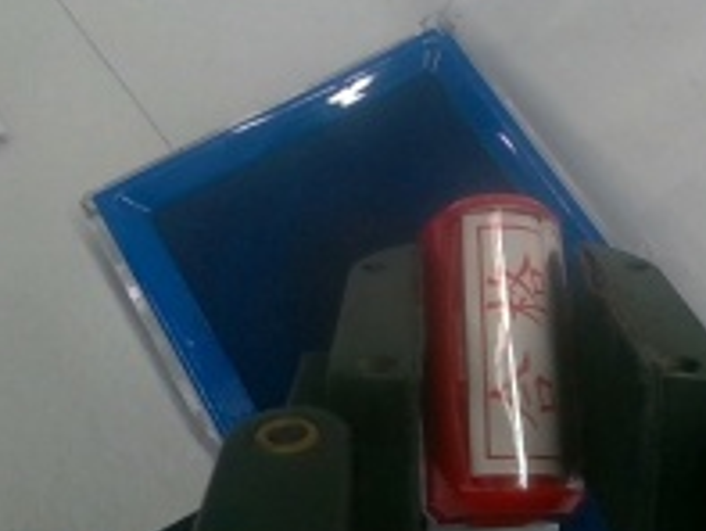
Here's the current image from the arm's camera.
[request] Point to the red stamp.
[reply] <496, 360>
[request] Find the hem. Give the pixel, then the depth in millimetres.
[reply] I can't spot any hem.
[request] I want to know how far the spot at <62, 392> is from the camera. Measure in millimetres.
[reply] Approximately 160 millimeters
